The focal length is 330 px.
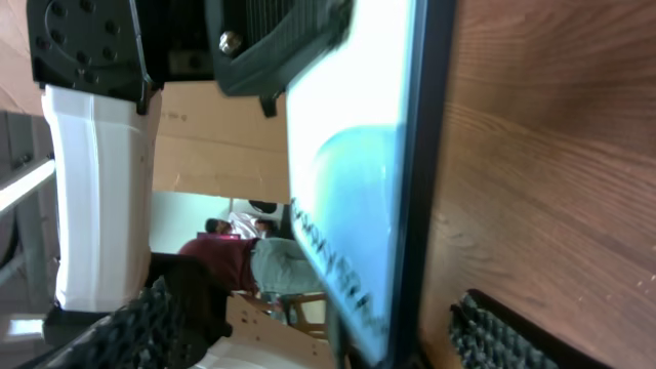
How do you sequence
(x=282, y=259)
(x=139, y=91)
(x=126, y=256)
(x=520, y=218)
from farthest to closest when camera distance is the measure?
1. (x=282, y=259)
2. (x=520, y=218)
3. (x=126, y=256)
4. (x=139, y=91)

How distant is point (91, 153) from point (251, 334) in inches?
8.92

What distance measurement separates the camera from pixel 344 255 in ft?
0.28

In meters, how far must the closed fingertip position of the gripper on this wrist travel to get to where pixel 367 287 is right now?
0.02

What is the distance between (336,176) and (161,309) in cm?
5.8

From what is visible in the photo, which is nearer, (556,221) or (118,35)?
(118,35)

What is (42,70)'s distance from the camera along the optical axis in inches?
7.32

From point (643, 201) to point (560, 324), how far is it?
0.14m

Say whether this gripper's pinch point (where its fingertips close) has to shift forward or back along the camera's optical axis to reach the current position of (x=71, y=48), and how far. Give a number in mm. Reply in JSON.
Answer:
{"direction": "forward", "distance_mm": 87}

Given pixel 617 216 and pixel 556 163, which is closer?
pixel 617 216

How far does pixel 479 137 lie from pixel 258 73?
42.0 cm

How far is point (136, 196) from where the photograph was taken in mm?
244

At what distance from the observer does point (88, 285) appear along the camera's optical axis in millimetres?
254

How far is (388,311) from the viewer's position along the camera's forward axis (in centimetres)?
7.0

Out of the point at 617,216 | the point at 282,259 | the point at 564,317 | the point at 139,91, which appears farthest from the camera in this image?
the point at 282,259

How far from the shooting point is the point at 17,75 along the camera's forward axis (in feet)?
2.43

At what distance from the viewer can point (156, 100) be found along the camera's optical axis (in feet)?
0.77

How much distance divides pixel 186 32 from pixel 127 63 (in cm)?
7.6

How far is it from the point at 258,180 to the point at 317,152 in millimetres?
858

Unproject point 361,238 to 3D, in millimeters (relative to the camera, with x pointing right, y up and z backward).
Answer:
(8, -13, -78)

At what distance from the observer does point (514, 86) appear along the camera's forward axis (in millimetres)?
407

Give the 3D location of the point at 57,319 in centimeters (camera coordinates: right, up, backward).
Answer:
(-20.7, -10.6, -25.5)

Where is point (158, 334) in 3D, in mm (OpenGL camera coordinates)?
(-43, -39, -84)

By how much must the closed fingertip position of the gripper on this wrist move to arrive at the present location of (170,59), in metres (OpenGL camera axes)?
(-0.066, 0.087, -0.046)

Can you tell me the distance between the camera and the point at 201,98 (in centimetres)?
82.7

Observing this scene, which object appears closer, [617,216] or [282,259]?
[617,216]

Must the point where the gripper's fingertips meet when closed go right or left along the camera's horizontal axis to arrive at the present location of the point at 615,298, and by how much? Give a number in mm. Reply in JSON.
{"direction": "right", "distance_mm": 246}
